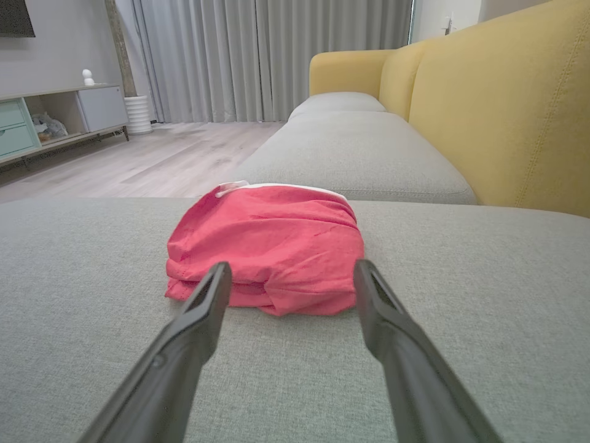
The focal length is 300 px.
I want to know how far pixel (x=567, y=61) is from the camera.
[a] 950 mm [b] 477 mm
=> [b]
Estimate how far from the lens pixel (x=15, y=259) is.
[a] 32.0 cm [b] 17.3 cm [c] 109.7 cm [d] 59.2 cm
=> [a]
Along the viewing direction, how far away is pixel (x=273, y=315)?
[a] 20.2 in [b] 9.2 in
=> [b]
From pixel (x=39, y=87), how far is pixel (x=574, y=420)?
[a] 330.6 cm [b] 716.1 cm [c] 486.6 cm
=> [a]
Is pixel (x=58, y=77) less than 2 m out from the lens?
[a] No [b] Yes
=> [a]
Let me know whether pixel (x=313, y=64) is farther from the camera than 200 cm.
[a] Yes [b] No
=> [a]
